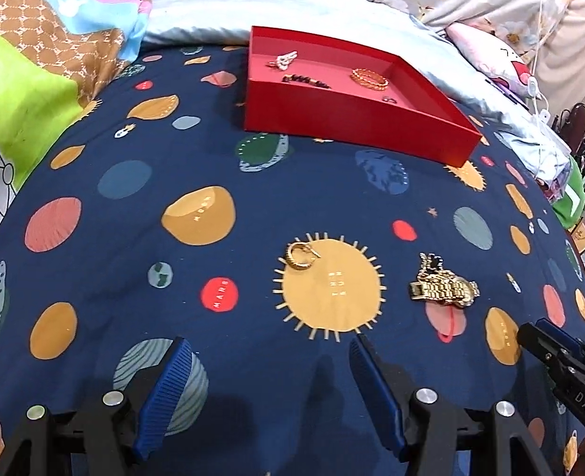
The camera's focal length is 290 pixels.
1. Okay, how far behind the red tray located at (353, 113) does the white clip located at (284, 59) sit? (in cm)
11.9 cm.
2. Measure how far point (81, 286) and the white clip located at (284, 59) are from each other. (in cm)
Straight line: 36.7 cm.
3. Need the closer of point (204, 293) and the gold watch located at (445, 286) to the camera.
That would be point (204, 293).
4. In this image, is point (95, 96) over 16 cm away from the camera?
Yes.
